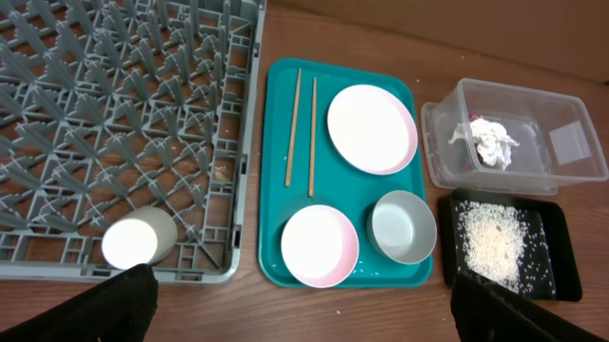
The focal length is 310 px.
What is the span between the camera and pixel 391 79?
638 millimetres

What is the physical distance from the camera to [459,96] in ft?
1.834

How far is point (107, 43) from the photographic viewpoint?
1.512ft

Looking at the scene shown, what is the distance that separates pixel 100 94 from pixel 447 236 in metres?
0.624

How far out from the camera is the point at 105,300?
0.236 ft

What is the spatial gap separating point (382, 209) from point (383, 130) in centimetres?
15.8

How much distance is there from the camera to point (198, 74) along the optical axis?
53.0 centimetres

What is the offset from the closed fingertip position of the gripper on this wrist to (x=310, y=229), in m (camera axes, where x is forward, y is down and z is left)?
(0.383, 0.055, -0.009)

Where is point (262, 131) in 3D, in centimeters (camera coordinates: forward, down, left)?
(54.1, -7.0, 7.6)

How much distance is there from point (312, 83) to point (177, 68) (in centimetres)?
24.4

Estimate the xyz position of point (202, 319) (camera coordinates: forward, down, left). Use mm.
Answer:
(428, 207, 144)

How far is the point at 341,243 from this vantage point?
0.481 m

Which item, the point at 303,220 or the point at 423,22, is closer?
the point at 303,220

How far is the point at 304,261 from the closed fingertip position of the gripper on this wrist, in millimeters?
380

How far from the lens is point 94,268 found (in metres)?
0.356

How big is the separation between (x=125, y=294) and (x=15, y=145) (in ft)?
1.623

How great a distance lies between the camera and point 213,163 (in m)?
0.487

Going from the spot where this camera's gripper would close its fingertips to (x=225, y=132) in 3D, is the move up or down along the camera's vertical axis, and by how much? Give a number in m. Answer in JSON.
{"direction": "up", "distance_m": 0.099}

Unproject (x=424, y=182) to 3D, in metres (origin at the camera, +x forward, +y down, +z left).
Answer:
(0.599, 0.022, -0.232)

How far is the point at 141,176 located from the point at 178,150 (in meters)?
0.068

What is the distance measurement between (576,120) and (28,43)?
1013 millimetres

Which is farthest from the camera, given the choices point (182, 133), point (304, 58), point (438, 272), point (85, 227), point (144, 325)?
point (304, 58)

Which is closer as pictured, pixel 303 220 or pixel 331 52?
pixel 303 220

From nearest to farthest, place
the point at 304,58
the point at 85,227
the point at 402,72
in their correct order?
the point at 85,227 → the point at 304,58 → the point at 402,72

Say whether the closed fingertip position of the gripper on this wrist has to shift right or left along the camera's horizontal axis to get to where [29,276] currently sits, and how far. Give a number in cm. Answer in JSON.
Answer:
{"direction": "left", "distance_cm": 30.2}

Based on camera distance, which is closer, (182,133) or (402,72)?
(182,133)

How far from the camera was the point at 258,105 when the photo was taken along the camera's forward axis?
1.819 ft
